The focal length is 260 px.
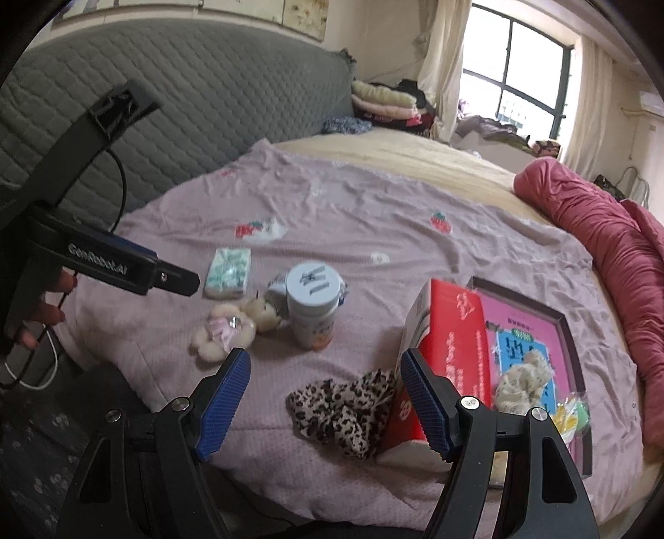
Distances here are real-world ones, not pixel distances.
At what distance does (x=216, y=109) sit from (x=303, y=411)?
85.7 centimetres

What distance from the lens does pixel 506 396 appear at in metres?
0.181

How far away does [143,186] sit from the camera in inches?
19.27

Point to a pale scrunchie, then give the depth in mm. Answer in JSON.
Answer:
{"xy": [524, 384], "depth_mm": 183}

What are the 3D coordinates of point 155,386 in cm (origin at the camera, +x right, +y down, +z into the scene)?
(-19.4, 11.6, 22.3)

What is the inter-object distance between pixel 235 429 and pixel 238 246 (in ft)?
0.914

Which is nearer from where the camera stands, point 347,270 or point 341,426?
point 341,426

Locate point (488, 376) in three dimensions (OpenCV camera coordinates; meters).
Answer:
(0.137, 0.079, 0.177)

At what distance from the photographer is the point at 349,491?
17.6 centimetres

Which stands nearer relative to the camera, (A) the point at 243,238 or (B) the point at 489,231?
(A) the point at 243,238

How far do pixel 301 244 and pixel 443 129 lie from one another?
2.398 m

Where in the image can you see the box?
(558, 317)

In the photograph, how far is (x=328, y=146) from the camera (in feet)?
3.202

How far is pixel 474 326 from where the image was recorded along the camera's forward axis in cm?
21.5

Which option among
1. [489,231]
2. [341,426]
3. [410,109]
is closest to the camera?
[341,426]

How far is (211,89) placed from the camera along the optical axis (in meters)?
0.568

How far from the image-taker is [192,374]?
0.236 m

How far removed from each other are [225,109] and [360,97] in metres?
1.350

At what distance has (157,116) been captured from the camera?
1.471 feet
